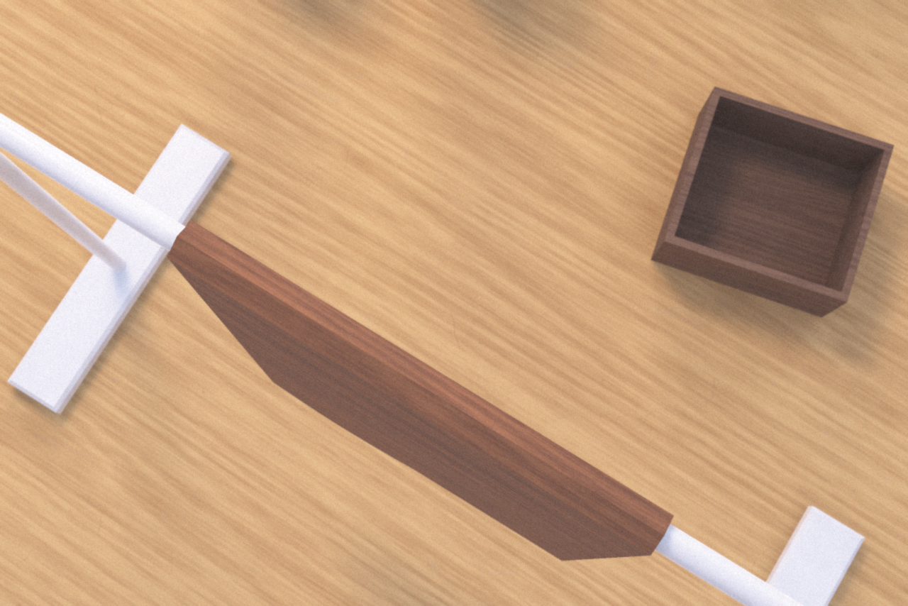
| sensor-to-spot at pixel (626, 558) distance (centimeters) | 68.2 |
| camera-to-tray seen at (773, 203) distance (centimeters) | 71.2 |
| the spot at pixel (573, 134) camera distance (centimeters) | 72.1 |
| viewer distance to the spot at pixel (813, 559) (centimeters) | 67.1 |
